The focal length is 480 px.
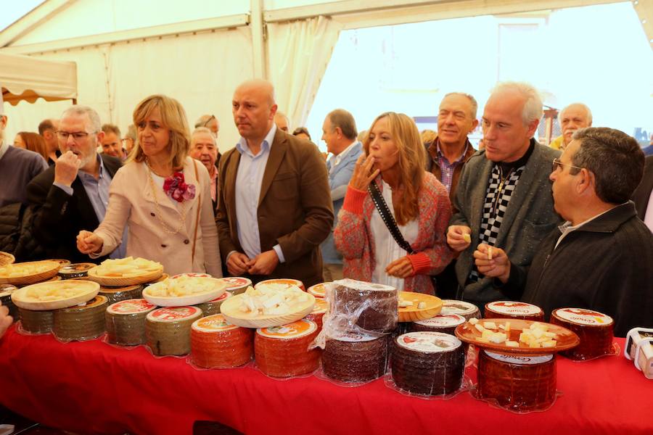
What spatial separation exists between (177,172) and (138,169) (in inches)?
8.0

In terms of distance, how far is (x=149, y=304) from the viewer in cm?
179

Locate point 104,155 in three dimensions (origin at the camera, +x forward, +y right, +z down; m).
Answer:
(3.09, -1.44, -0.40)

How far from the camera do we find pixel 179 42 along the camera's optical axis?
22.6 ft

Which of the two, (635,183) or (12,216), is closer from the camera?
(635,183)

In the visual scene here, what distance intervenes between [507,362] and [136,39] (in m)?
7.40

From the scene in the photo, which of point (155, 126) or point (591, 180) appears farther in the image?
point (155, 126)

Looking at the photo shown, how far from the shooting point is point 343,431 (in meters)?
1.34

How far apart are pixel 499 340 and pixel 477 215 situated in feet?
4.19

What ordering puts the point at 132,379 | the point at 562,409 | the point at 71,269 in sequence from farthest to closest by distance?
the point at 71,269, the point at 132,379, the point at 562,409

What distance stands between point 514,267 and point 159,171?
1.88m

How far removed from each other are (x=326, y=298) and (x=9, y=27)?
933 cm

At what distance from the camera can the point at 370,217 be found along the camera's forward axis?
8.38 ft

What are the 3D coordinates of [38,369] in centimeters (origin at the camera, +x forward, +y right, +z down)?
(180, -109, 57)

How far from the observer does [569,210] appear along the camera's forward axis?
1.86 m

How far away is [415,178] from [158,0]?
239 inches

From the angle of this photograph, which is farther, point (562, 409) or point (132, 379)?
point (132, 379)

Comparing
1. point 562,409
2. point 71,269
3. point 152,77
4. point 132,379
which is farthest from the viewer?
point 152,77

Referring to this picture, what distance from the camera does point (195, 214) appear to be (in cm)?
265

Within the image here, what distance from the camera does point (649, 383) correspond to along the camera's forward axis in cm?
135

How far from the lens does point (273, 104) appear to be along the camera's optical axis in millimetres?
2844

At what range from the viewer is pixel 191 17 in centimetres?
678

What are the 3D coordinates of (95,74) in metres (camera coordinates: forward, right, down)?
(7.52, -3.64, -2.26)
